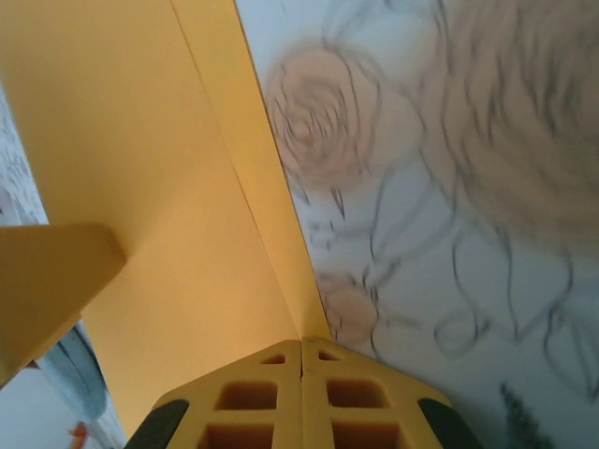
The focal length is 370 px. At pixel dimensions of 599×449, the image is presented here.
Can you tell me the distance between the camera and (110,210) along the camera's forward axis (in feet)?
0.39

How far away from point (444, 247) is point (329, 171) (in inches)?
0.97

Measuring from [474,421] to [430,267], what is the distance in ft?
0.10

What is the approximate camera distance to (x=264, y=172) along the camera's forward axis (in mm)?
81

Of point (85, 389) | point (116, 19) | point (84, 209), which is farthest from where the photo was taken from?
point (85, 389)

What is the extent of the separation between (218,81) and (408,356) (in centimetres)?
7.0

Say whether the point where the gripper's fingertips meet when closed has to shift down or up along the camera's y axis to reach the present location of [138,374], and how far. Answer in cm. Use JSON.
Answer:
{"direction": "down", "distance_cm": 2.3}

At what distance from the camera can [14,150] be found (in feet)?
0.94

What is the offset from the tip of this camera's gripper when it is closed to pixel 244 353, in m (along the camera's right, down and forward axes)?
(-0.016, 0.002, 0.008)

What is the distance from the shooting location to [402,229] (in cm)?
6.2

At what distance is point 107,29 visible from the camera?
98 millimetres

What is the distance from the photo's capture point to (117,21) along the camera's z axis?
0.10 meters

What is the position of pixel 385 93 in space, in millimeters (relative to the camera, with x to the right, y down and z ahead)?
(13, -20, 57)

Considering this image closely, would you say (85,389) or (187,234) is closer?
(187,234)

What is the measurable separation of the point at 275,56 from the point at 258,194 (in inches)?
1.15

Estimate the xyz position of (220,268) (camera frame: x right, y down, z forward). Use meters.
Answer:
(-0.021, 0.012, 0.098)

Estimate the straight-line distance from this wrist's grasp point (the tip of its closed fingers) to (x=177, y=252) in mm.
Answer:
46

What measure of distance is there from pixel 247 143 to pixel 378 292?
0.04 metres

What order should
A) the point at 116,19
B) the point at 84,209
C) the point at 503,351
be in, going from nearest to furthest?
the point at 503,351, the point at 116,19, the point at 84,209

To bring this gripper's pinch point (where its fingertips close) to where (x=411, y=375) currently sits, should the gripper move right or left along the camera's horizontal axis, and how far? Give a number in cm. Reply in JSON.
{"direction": "right", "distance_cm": 2.1}

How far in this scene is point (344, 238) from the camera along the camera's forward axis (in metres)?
0.07

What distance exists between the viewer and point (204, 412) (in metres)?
0.06

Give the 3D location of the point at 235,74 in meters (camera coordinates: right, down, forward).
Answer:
(-0.014, -0.032, 0.078)

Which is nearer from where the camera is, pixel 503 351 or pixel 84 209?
pixel 503 351

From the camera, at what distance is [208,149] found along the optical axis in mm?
89

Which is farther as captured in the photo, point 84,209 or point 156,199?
point 84,209
